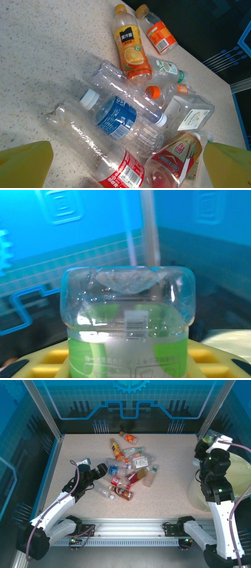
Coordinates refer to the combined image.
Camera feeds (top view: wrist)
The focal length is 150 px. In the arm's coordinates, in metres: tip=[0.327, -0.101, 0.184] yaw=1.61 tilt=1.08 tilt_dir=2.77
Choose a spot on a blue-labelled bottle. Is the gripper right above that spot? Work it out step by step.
Blue-labelled bottle: at (116, 117)
Spot straight below the gripper: (55, 160)
Gap right in the picture ≈ 0.063 m
Gap up in the picture ≈ 0.062 m
Picture right, in the arm's axes = (cos(yaw), sin(yaw)) = (cos(1.61), sin(1.61)) = (-0.039, 0.999)
Picture up, in the arm's axes = (-sin(yaw), cos(yaw)) = (-0.999, -0.039)
Move = gap right * picture right + gap up * picture up = 0.063 * (-0.039, 0.999) + 0.062 * (-0.999, -0.039) = (-0.064, 0.061) m
New position = tip + move = (0.327, -0.101) + (-0.064, 0.061) = (0.263, -0.040) m
Length of the move = sqrt((-0.064)^2 + 0.061^2) = 0.088 m
Lined up (within 0.02 m)? 0.088 >= 0.02, so no
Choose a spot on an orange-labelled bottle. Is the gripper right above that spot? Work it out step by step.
Orange-labelled bottle: at (158, 33)
Spot straight below the gripper: (55, 160)
Gap right in the picture ≈ 0.198 m
Gap up in the picture ≈ 0.340 m
Picture right, in the arm's axes = (cos(yaw), sin(yaw)) = (cos(1.61), sin(1.61)) = (-0.039, 0.999)
Picture up, in the arm's axes = (-sin(yaw), cos(yaw)) = (-0.999, -0.039)
Move = gap right * picture right + gap up * picture up = 0.198 * (-0.039, 0.999) + 0.340 * (-0.999, -0.039) = (-0.347, 0.185) m
New position = tip + move = (0.327, -0.101) + (-0.347, 0.185) = (-0.020, 0.084) m
Length of the move = sqrt((-0.347)^2 + 0.185^2) = 0.393 m
Lined up (within 0.02 m)? 0.393 >= 0.02, so no
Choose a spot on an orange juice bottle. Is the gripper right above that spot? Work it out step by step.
Orange juice bottle: at (131, 49)
Spot straight below the gripper: (55, 160)
Gap right in the picture ≈ 0.096 m
Gap up in the picture ≈ 0.220 m
Picture right, in the arm's axes = (cos(yaw), sin(yaw)) = (cos(1.61), sin(1.61)) = (-0.039, 0.999)
Picture up, in the arm's axes = (-sin(yaw), cos(yaw)) = (-0.999, -0.039)
Move = gap right * picture right + gap up * picture up = 0.096 * (-0.039, 0.999) + 0.220 * (-0.999, -0.039) = (-0.224, 0.087) m
New position = tip + move = (0.327, -0.101) + (-0.224, 0.087) = (0.103, -0.014) m
Length of the move = sqrt((-0.224)^2 + 0.087^2) = 0.240 m
Lined up (within 0.02 m)? 0.240 >= 0.02, so no
